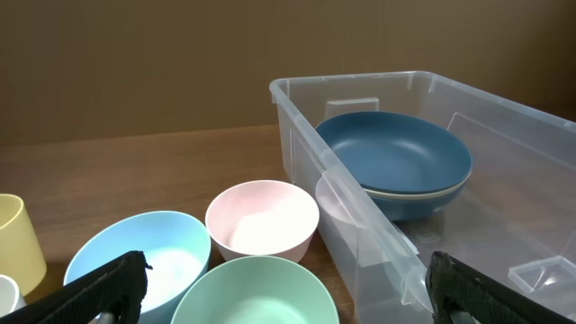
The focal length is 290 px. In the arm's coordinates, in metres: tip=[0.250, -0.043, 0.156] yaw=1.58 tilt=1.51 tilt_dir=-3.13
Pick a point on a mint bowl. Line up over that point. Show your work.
Mint bowl: at (253, 292)
Where the gripper would land: below the image
Gap right in the image: about -0.031 m
Gap up in the image: about 0.102 m
Image right, in the arm's axes = (cos(yaw), sin(yaw)) = (cos(1.58), sin(1.58)) = (-0.009, 1.000)
Image up, in the arm's axes = (-sin(yaw), cos(yaw)) = (-1.000, -0.009)
Move = gap right * image right + gap up * image up = -0.031 * (-0.009, 1.000) + 0.102 * (-1.000, -0.009) = (-0.102, -0.032) m
Goal = tip + move = (0.250, -0.043) + (-0.102, -0.032) = (0.148, -0.075) m
Length of the move = sqrt((-0.102)^2 + (-0.032)^2) = 0.107 m
Lined up before the move (within 0.02 m)? 0.107 >= 0.02, so no
